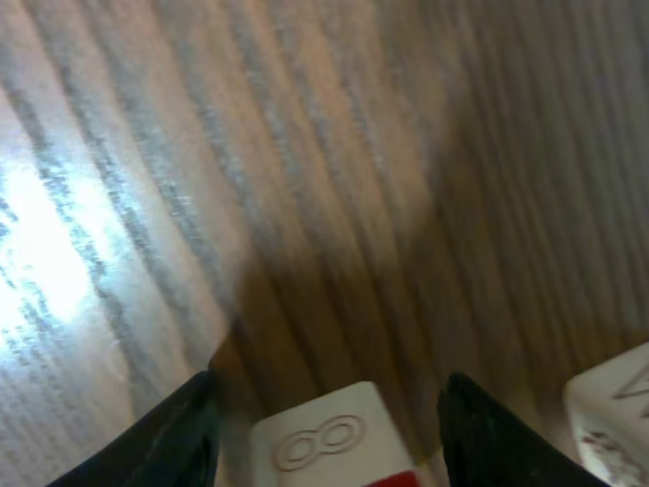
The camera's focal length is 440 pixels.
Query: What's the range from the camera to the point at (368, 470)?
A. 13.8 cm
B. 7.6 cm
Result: B
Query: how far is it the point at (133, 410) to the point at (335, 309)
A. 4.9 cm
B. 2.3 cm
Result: A
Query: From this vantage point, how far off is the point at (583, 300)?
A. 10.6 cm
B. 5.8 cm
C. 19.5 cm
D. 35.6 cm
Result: A
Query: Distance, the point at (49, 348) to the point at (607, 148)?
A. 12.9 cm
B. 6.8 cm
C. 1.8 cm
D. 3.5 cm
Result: A
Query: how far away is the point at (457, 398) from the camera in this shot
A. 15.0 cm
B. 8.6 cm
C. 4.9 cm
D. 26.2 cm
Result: B
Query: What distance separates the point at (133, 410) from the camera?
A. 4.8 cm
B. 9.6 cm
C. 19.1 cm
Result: B
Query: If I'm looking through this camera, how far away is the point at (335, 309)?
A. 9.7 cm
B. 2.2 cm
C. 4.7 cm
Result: A
